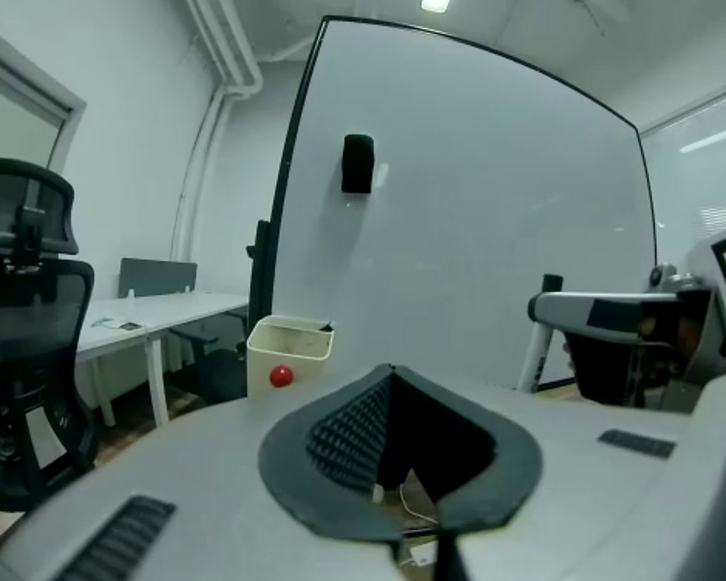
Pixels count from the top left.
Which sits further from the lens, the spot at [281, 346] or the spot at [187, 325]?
spot at [187, 325]
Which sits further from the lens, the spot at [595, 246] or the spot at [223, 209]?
spot at [223, 209]
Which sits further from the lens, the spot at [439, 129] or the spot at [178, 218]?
spot at [178, 218]
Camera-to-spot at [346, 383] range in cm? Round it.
10
